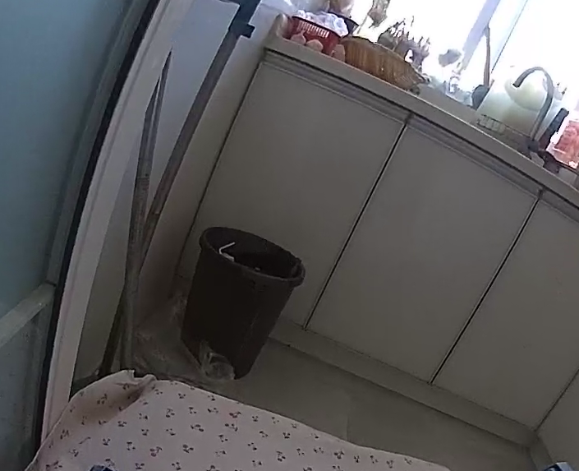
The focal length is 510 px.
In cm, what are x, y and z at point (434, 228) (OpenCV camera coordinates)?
(37.1, -2.5, 127.6)

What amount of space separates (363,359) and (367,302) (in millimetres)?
176

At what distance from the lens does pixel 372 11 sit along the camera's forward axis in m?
1.73

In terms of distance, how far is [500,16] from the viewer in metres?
1.73

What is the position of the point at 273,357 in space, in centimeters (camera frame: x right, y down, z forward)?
(-4.7, 33.5, 136.8)

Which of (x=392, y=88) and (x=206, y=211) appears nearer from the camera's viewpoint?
(x=392, y=88)

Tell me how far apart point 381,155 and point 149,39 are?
94.1 centimetres

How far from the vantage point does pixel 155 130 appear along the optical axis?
0.62 meters

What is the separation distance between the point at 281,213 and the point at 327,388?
1.592 feet

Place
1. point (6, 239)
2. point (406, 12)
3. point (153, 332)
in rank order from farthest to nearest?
1. point (406, 12)
2. point (153, 332)
3. point (6, 239)

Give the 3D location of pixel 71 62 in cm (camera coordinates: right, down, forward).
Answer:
(-14.9, -12.3, 31.2)

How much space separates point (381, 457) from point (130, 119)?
556 millimetres

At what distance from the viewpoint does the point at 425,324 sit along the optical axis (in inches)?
52.91

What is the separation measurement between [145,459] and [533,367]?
1.21 m

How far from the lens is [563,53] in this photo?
1703 mm

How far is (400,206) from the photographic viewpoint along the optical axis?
1.28m

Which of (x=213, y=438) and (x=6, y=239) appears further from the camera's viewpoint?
(x=213, y=438)

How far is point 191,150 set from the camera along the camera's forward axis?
107.3cm

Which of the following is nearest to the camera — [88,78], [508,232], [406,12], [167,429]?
[88,78]

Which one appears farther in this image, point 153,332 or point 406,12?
point 406,12

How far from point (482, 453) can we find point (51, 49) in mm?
1444

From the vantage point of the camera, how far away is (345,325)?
1.38 m

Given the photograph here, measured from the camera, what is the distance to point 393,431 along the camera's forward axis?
1.24m
